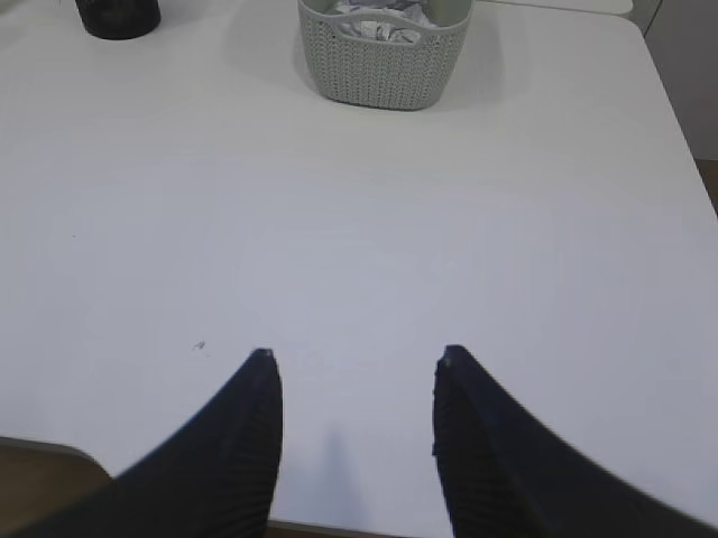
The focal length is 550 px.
does the camera sit more than 200 millimeters from the surface at (8, 165)
Yes or no?
Answer:
yes
Straight-line distance, the surface at (273, 103) to the surface at (555, 204)?
Answer:
about 272 millimeters
Is the surface at (580, 56) less than 300 millimeters away from where the picture was taken? Yes or no?
Answer:
no
Distance of the surface at (303, 364) from the lens?
Answer:
about 358 millimeters
need distance the surface at (580, 56) to the surface at (413, 450)
Answer:
about 474 millimeters
Please estimate how far the surface at (8, 165) lies from the surface at (303, 364).
Answer:
about 303 millimeters
What's the camera depth reading for the surface at (273, 103)?
Answer:
about 522 millimeters
For this image, determine the depth of the surface at (413, 450).
Answer:
about 328 millimeters
